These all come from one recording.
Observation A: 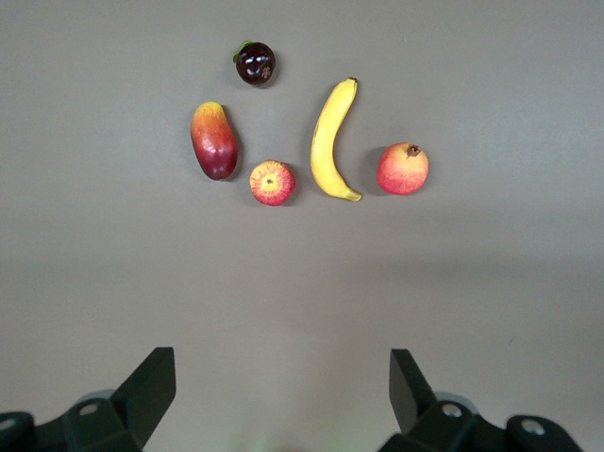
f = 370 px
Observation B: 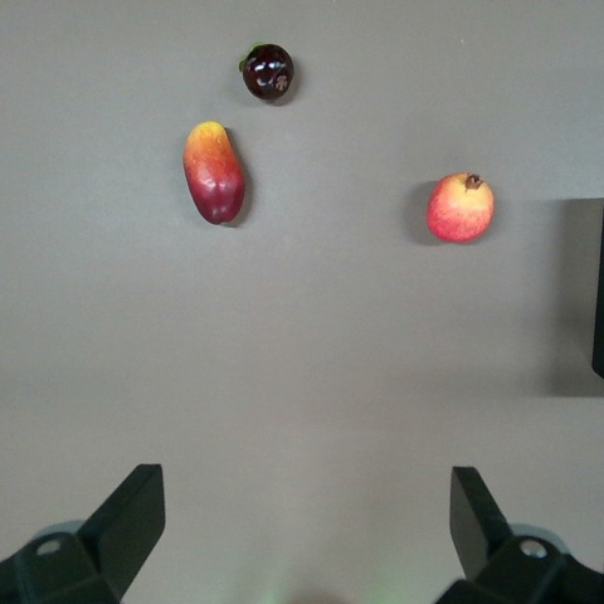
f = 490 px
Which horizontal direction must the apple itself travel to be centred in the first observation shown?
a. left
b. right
a.

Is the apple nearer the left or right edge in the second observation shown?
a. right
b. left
a.

